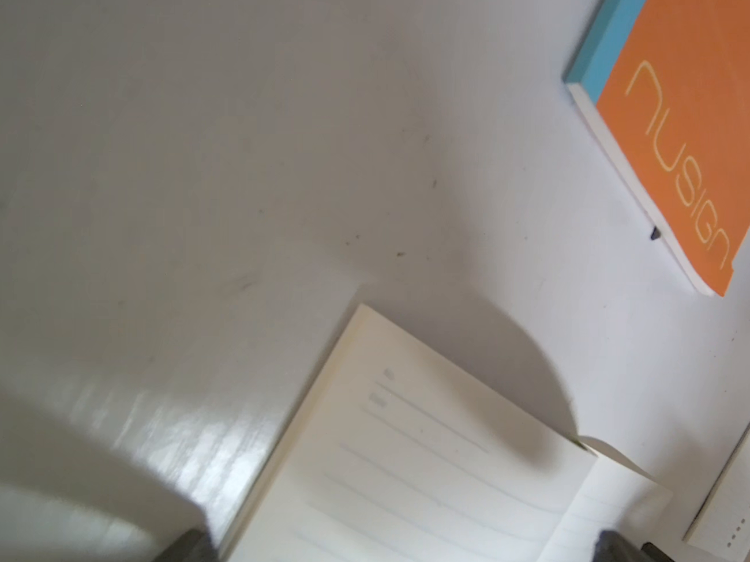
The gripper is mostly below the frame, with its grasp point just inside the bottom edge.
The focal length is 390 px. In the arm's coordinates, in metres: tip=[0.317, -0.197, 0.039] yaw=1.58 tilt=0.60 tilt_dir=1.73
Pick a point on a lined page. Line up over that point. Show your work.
Lined page: pixel (422, 492)
Spot straight below the gripper: (357, 486)
Offset right in the picture ≈ 0.022 m
Offset up in the picture ≈ -0.011 m
Picture right, in the arm's axes = (cos(yaw), sin(yaw)) = (cos(1.58), sin(1.58)) = (-0.009, 1.000)
Picture up, in the arm's axes = (-sin(yaw), cos(yaw)) = (-1.000, -0.009)
Move = offset right · picture right + offset up · picture up = 0.022 · (-0.009, 1.000) + (-0.011) · (-1.000, -0.009) = (0.011, 0.022) m
Target = tip + move = (0.317, -0.197) + (0.011, 0.022) = (0.328, -0.175) m
Distance to move = √(0.011² + 0.022²) = 0.025 m
Lined up already (within 0.02 m)? 0.025 ≥ 0.02, so no
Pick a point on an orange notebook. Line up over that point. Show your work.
Orange notebook: pixel (702, 69)
Spot straight below the gripper: (357, 486)
Offset right in the picture ≈ 0.138 m
Offset up in the picture ≈ 0.112 m
Picture right, in the arm's axes = (cos(yaw), sin(yaw)) = (cos(1.58), sin(1.58)) = (-0.009, 1.000)
Picture up, in the arm's axes = (-sin(yaw), cos(yaw)) = (-1.000, -0.009)
Move = offset right · picture right + offset up · picture up = 0.138 · (-0.009, 1.000) + 0.112 · (-1.000, -0.009) = (-0.113, 0.137) m
Target = tip + move = (0.317, -0.197) + (-0.113, 0.137) = (0.204, -0.060) m
Distance to move = √((-0.113)² + 0.137²) = 0.178 m
Lined up already (within 0.02 m)? 0.178 ≥ 0.02, so no
